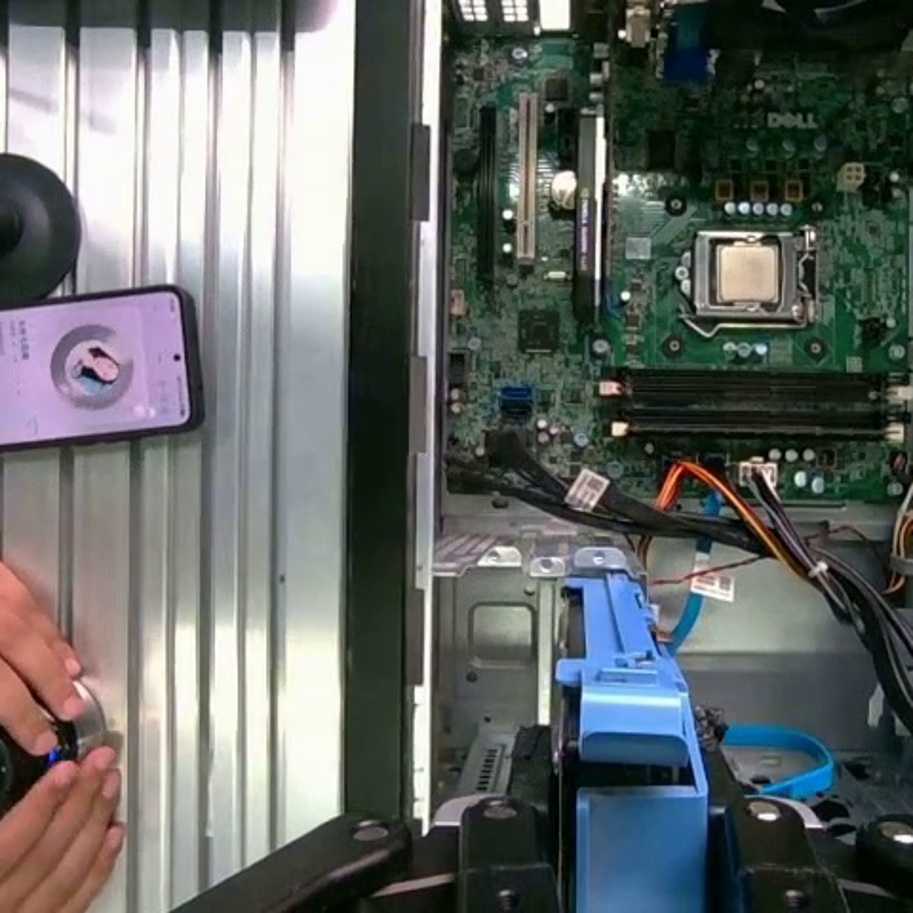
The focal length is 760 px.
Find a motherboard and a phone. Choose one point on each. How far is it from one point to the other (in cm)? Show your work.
Motherboard: at (679, 229), depth ~ 39.6 cm
Phone: at (88, 369), depth ~ 40.1 cm
Gap in the image plane ~ 32.5 cm
Depth gap = 40.1 - 39.6 = 0.5 cm
Distance = sqrt(gap in the image plane**2 + depth gap**2) = sqrt(32.5**2 + 0.5**2) = 32.5 cm
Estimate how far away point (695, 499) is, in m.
0.379
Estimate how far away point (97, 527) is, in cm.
41.5
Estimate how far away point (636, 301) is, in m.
0.397
